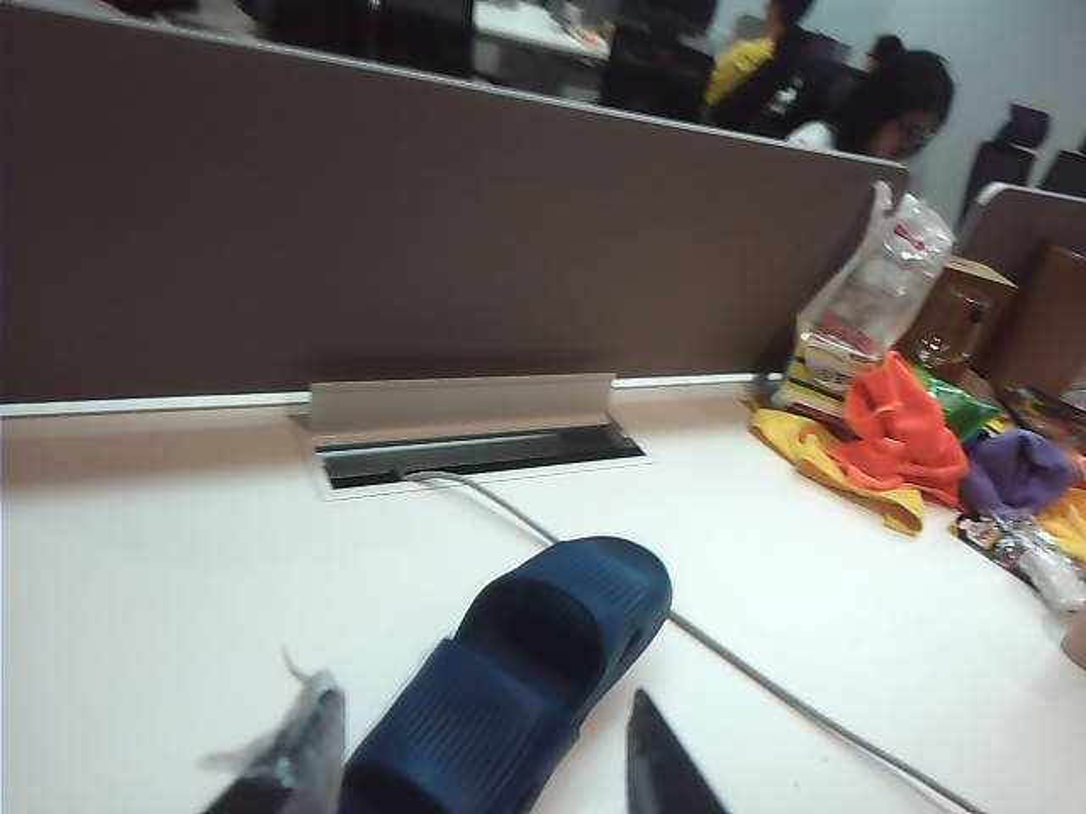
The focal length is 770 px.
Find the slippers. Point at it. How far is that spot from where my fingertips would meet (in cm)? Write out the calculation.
Where the fingertips would meet: pixel (482, 717), depth ≈ 9.5 cm
Slippers: pixel (509, 677), depth ≈ 49.3 cm
Ahead = object depth - fingertip depth = 49.3 - 9.5 = 39.8 cm
Right of the fingertips ≈ -2.1 cm
Down from the fingertips ≈ 13.4 cm
Total distance = sqrt(ahead^2 + right^2 + down^2) = sqrt(39.8^2 + (-2.1)^2 + 13.4^2) = 42.0 cm
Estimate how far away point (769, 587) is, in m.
0.764
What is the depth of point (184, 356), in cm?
70.2
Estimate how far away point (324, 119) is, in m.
0.626
